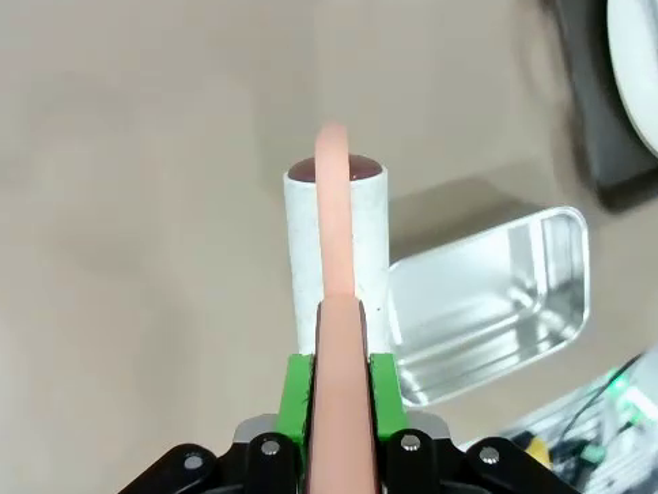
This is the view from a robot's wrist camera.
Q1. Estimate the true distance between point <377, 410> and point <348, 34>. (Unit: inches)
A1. approx. 11.2 in

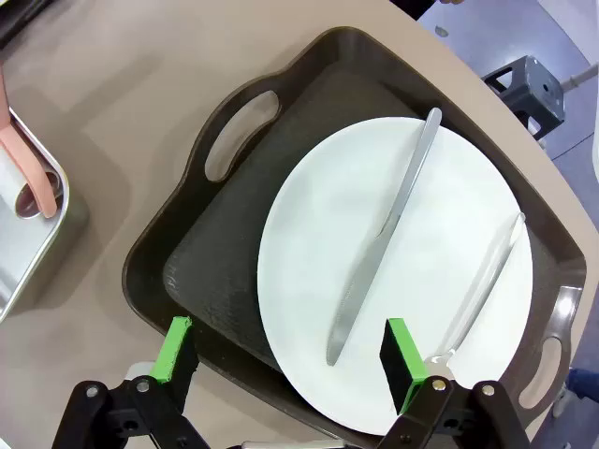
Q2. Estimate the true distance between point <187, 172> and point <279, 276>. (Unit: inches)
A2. approx. 3.6 in

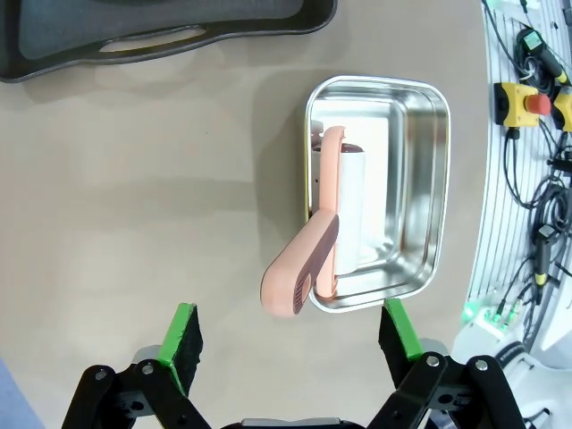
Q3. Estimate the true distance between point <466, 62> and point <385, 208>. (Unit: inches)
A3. approx. 7.4 in

